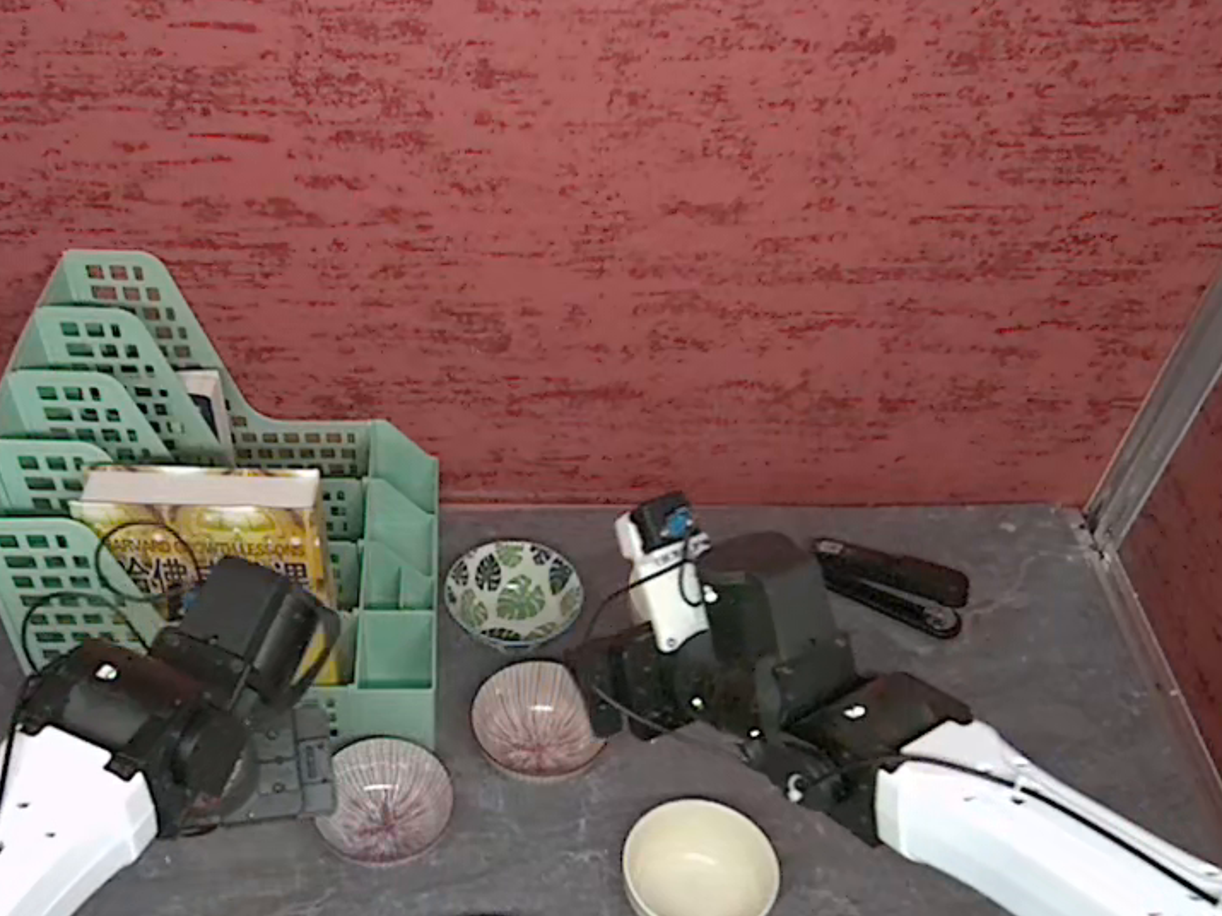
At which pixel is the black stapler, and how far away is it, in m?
(922, 595), 1.127 m
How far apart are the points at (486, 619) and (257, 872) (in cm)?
31.3
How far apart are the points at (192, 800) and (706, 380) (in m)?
0.755
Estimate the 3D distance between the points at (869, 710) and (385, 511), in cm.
63.3
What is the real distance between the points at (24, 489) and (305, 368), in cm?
31.7
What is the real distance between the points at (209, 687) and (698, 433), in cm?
76.5
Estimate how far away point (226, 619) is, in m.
0.616
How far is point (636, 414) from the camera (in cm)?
118.4
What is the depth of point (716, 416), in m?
1.188
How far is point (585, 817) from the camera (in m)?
1.018
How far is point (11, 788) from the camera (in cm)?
50.6
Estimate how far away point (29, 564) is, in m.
0.874
